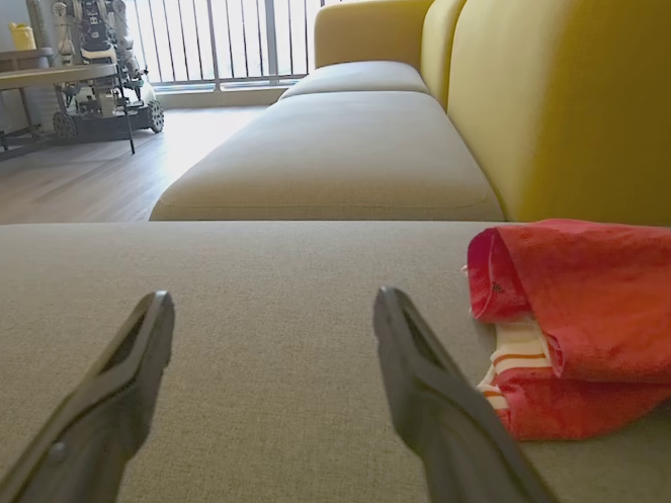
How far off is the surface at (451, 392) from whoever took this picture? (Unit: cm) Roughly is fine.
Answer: 8
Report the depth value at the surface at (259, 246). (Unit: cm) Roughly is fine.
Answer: 49
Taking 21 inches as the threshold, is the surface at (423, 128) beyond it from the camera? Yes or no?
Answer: Yes.
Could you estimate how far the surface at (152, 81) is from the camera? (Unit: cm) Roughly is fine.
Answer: 408
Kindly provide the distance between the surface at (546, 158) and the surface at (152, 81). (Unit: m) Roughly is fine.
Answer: 4.05
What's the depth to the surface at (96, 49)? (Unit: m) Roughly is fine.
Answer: 2.82
